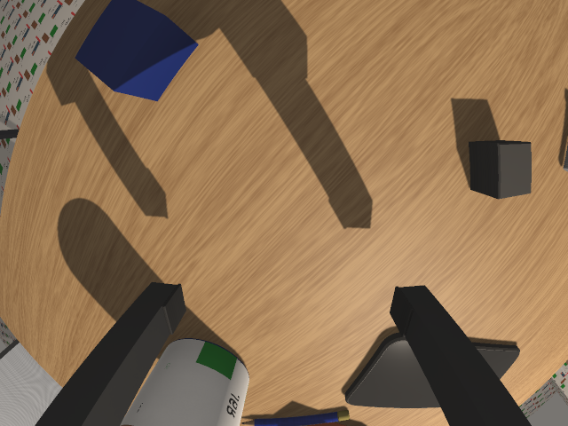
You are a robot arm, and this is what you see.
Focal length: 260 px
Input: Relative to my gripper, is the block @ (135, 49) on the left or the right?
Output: Left.
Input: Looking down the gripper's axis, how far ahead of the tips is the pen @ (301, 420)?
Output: 0.029 metres.
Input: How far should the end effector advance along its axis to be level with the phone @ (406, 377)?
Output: 0.025 metres.
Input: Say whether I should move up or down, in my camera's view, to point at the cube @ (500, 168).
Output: Up.
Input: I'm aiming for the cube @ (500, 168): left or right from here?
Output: Right.
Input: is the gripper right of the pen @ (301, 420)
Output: No.
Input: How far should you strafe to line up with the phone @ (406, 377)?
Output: Right by 0.086 metres.
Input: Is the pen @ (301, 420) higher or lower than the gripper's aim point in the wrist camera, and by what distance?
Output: Down by 0.149 metres.
